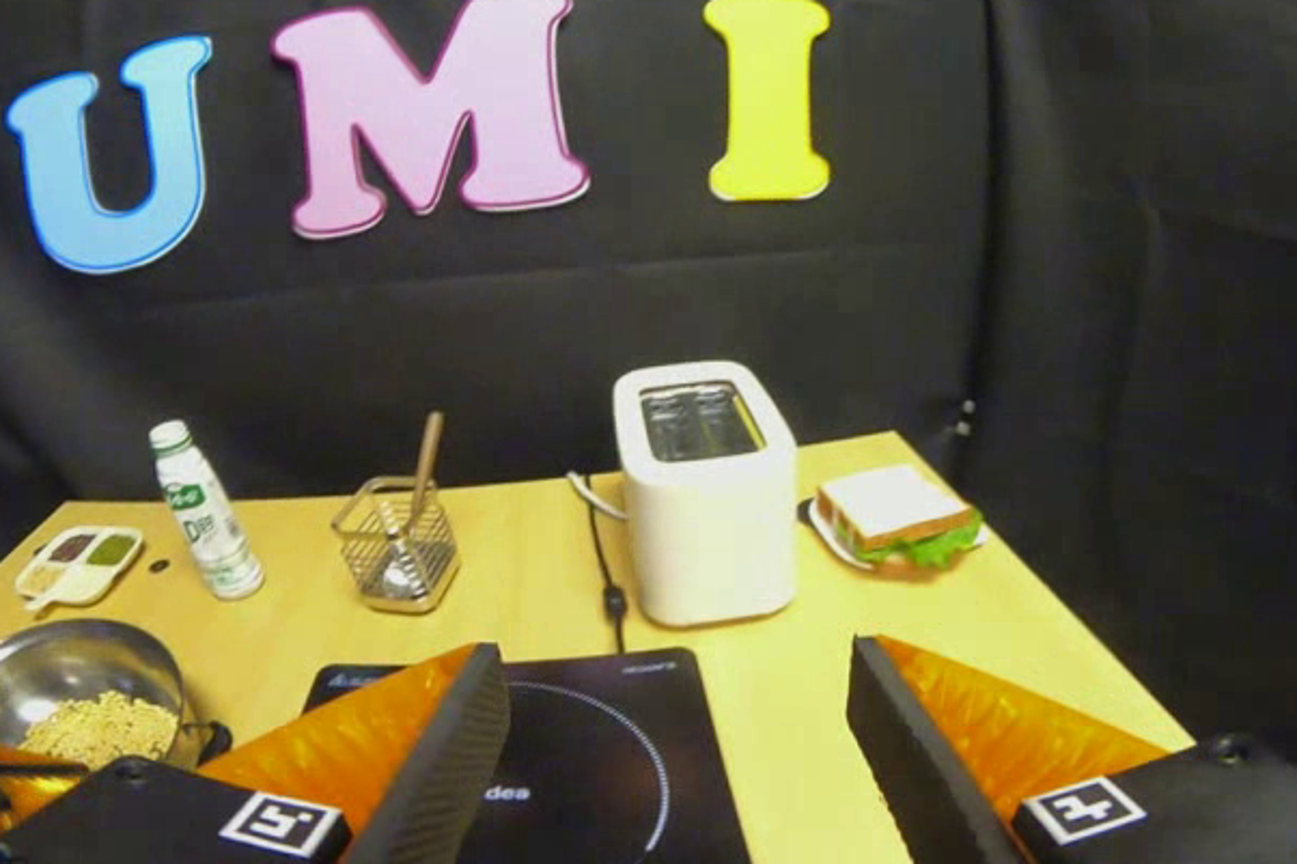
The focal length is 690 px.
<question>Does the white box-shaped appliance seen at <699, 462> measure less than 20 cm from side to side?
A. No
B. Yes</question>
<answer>B</answer>
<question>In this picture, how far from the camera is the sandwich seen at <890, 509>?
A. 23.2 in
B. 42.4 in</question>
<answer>A</answer>
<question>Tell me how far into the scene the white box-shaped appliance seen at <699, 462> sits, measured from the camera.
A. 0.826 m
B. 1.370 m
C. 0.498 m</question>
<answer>C</answer>
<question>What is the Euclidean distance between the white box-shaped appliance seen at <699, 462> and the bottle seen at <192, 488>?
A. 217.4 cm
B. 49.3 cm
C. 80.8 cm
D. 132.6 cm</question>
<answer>B</answer>
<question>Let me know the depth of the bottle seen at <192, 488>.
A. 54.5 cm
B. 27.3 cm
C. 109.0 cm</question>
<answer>A</answer>
